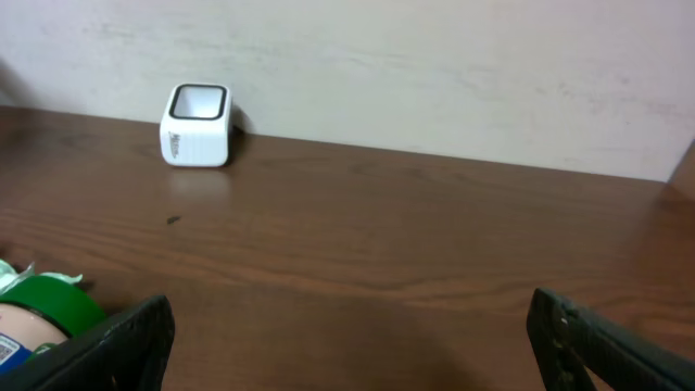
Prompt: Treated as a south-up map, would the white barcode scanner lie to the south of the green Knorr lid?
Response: Yes

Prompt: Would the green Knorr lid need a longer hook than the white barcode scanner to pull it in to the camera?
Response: No

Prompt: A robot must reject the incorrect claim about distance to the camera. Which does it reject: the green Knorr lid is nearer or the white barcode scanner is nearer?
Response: The white barcode scanner is nearer

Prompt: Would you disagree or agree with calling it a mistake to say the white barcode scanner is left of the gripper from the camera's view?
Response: Disagree

